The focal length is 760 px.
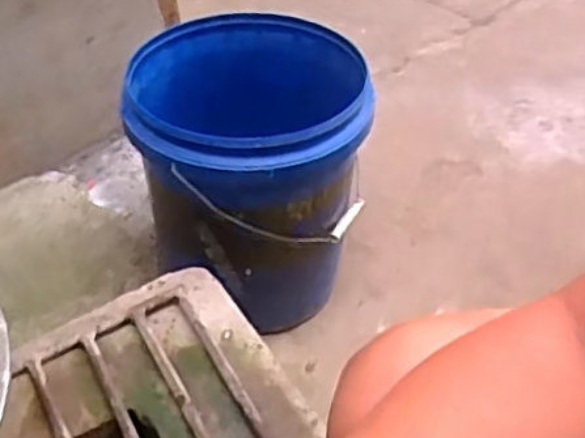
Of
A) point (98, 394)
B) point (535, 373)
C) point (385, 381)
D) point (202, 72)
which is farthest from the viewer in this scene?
point (202, 72)

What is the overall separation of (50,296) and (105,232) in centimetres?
17.0

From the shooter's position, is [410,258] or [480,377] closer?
[480,377]

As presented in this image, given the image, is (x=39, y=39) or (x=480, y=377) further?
(x=39, y=39)

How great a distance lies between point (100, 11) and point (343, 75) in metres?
0.401

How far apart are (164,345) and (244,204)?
17.9 cm

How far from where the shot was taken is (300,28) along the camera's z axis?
3.307 feet

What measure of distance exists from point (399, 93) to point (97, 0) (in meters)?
0.605

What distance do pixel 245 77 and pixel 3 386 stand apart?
22.18 inches

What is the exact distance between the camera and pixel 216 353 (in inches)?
29.58

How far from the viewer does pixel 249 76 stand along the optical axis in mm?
1026

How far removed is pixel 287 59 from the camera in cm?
101.8

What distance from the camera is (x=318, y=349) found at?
40.63 inches

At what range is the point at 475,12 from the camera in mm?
1651

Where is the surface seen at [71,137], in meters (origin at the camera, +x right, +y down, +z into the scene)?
(-0.359, -0.131, 1.209)

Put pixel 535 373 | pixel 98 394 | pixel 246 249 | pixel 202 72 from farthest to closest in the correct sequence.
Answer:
pixel 202 72 → pixel 246 249 → pixel 98 394 → pixel 535 373

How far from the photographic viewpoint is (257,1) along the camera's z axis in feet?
5.738

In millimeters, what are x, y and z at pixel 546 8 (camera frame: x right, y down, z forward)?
(541, -451, 1626)

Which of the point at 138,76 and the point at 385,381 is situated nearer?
the point at 385,381

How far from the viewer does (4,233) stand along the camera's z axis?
42.90 inches

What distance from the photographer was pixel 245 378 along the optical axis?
0.740 m

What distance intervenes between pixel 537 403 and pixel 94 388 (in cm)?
50.3

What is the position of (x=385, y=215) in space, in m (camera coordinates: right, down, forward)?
(0.147, -0.008, 1.229)
